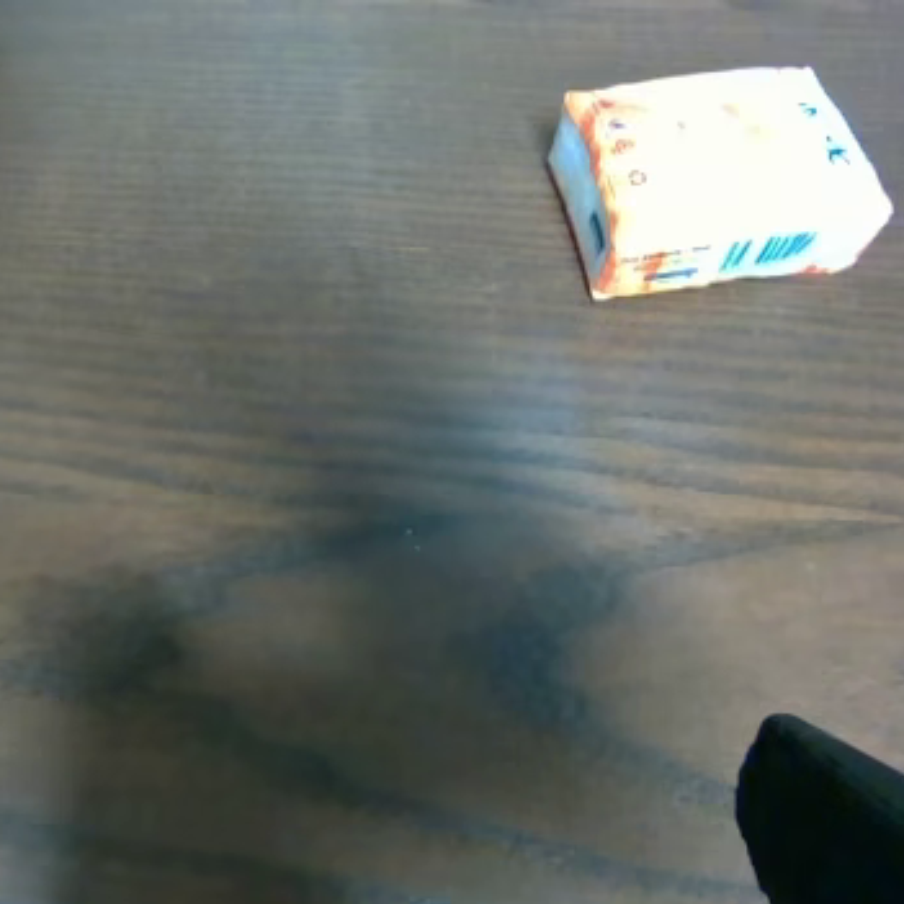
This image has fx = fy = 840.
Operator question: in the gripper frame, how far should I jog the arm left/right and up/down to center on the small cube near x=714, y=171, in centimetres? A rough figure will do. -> Right 10 cm and up 5 cm
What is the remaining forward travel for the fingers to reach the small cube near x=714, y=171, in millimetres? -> 150 mm
